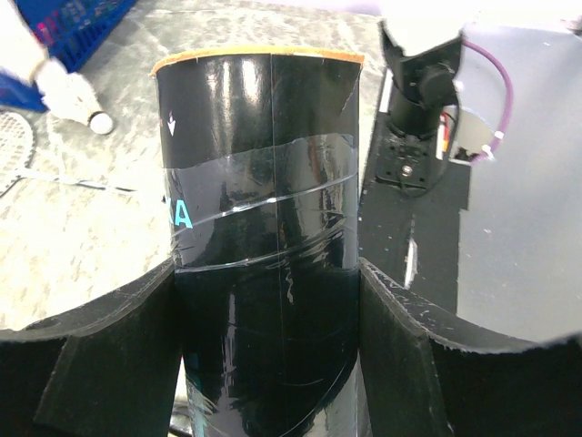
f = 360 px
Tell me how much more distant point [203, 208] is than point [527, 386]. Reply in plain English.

Roughly 2.5 inches farther from the camera.

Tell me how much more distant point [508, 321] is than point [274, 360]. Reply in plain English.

Roughly 9.9 inches farther from the camera.

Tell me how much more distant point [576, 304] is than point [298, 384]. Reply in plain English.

Roughly 10.0 inches farther from the camera.

